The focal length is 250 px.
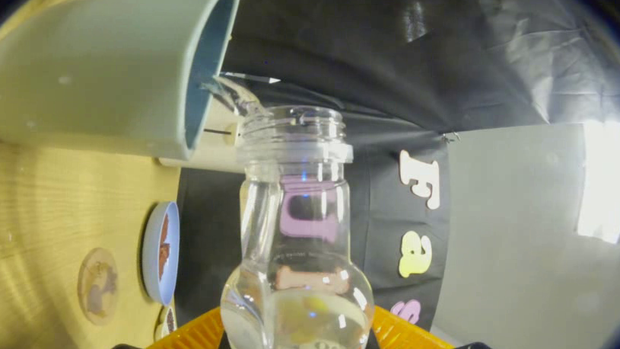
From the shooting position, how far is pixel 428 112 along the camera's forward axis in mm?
1072

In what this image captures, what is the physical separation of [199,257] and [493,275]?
158.9cm

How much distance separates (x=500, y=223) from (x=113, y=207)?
5.510 feet

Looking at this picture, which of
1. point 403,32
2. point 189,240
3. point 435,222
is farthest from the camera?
point 435,222

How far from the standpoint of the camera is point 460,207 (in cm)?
136.1

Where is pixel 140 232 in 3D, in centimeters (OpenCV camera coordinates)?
(-22.4, 8.0, 26.6)

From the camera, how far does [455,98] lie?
88.5 cm

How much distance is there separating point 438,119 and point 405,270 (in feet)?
2.857

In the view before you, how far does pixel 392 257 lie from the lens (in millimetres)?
1027

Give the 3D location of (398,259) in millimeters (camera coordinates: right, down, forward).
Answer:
(413, 439, 1040)

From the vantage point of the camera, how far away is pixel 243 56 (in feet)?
2.324

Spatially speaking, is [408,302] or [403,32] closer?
[403,32]

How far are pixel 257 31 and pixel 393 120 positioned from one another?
87.6 centimetres

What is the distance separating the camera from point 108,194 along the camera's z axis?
0.189 meters

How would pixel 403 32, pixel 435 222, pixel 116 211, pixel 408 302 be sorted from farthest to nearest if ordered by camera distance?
pixel 435 222, pixel 408 302, pixel 403 32, pixel 116 211

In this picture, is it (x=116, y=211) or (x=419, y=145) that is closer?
(x=116, y=211)

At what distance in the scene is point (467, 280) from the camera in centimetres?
120.8

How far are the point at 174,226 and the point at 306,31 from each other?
0.645 metres

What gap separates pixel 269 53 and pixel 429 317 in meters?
1.622

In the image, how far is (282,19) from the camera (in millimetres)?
538

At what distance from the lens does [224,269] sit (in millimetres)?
707

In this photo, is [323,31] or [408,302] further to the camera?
[408,302]

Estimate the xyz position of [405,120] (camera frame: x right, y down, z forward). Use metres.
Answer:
(0.497, -0.334, 1.226)
